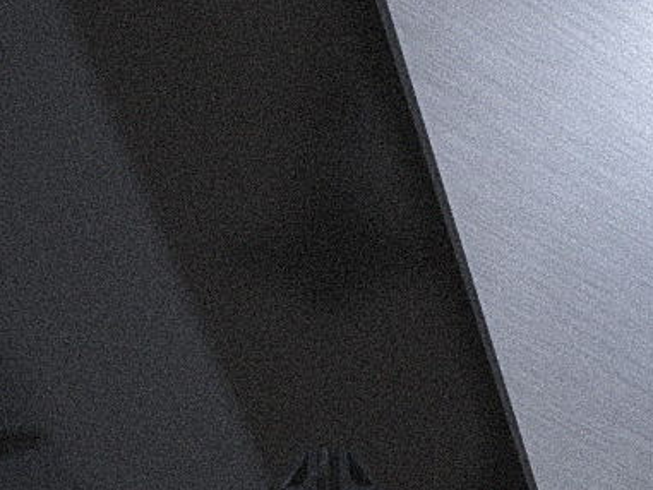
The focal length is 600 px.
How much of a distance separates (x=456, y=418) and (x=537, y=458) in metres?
0.036

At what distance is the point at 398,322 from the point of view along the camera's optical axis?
20.6 centimetres

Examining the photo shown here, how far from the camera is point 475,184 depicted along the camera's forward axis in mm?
198

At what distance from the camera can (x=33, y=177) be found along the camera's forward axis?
19.7 cm

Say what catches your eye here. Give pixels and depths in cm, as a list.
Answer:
- tray (129,256): 20.2 cm

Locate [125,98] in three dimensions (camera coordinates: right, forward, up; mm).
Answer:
(-62, 191, 46)

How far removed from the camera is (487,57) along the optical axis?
18.9 centimetres

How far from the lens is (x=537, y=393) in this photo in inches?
8.42

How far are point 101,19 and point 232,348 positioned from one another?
4.42 inches

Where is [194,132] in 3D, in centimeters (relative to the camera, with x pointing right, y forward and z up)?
(-4.2, 19.3, 3.5)

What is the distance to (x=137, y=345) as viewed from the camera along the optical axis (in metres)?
0.209

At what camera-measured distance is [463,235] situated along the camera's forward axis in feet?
0.662

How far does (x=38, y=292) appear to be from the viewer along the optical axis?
8.09 inches
